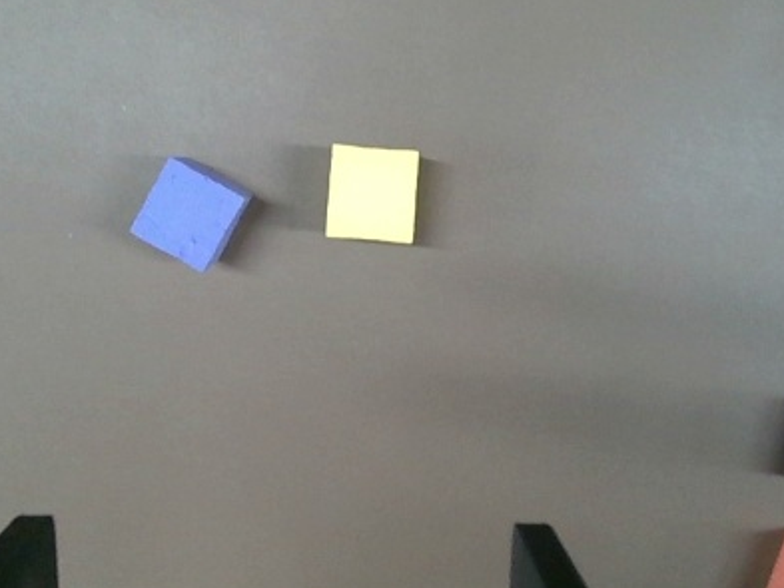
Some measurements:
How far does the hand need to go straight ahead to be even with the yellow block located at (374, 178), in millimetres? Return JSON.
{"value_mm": 375}

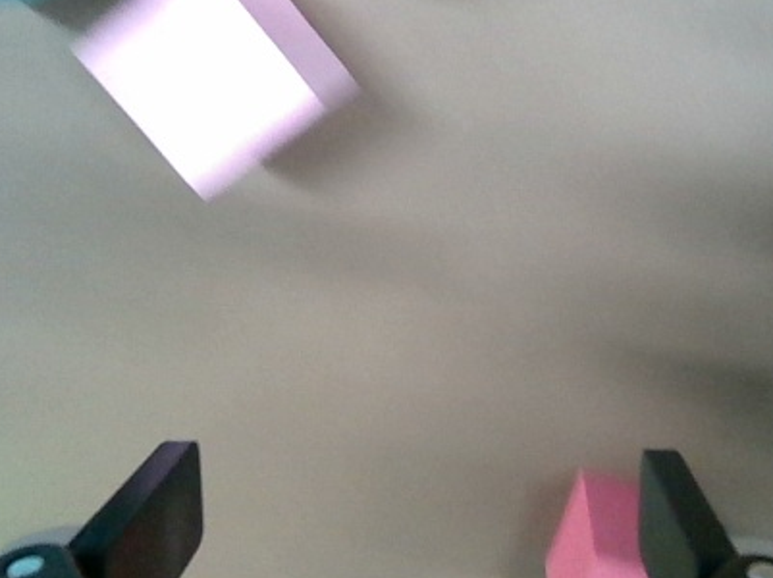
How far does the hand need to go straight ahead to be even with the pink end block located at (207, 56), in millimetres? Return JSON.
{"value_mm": 100}

